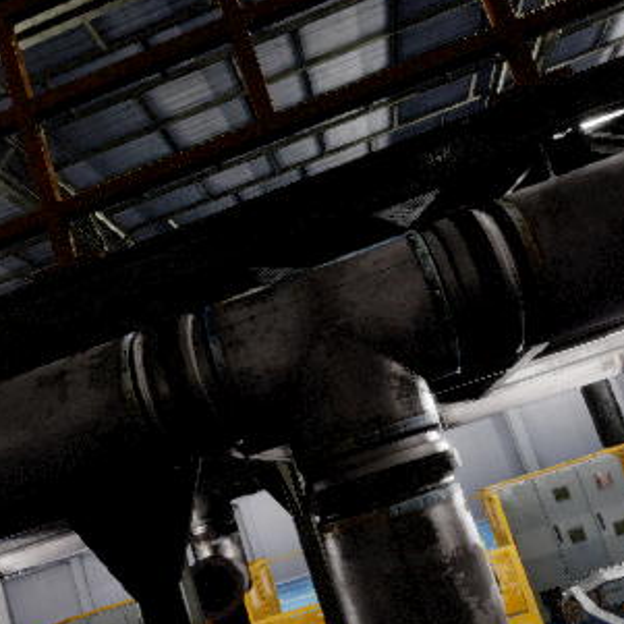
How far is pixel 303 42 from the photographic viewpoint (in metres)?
10.1

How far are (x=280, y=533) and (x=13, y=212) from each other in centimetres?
1957

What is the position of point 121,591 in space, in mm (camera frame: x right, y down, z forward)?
(-8451, 12447, 27651)

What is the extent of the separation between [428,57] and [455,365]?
134 cm

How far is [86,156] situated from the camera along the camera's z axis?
422 inches

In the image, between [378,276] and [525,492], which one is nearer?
[378,276]

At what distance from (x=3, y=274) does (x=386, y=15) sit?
345 inches

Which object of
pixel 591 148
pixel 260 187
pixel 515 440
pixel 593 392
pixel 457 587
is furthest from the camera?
pixel 515 440

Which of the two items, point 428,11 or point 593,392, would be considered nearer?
point 428,11

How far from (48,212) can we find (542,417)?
87.7ft

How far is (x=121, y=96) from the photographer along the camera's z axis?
32.0ft

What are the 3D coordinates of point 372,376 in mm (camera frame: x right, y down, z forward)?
(179, 206, 2000)

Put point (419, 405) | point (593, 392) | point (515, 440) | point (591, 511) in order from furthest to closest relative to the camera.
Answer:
point (515, 440), point (593, 392), point (591, 511), point (419, 405)

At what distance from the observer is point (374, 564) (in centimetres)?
187

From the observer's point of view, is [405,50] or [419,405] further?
[405,50]

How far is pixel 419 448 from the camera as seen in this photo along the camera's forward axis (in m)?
1.97

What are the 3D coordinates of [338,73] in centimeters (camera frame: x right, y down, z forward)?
(40, -366, 1112)

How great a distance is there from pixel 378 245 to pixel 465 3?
9.48 meters

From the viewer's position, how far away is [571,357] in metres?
6.37

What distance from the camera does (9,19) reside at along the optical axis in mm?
3150

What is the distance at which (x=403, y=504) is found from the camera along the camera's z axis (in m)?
1.89

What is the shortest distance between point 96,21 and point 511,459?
2324cm

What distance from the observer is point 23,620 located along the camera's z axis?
1098 inches
